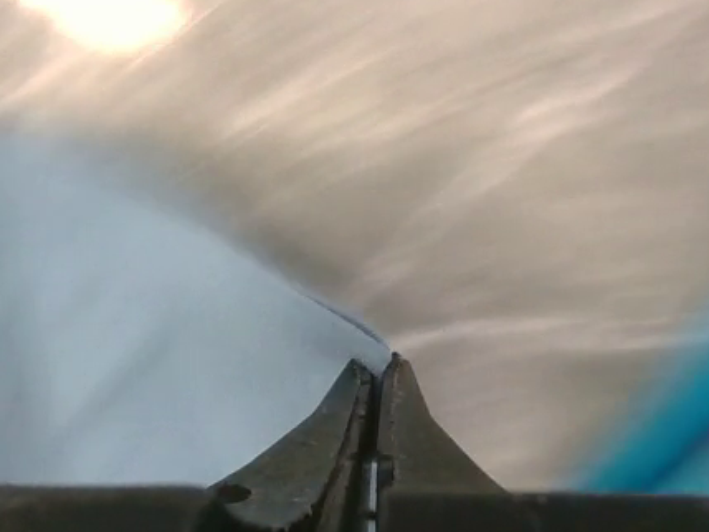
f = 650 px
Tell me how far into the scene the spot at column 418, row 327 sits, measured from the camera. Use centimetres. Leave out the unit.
27.4
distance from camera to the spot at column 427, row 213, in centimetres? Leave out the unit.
26.4
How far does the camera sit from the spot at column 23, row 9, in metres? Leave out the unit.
0.223
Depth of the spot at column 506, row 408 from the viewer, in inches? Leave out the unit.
11.4
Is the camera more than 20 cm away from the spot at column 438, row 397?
Yes.
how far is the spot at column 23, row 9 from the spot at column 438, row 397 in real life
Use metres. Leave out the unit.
0.212
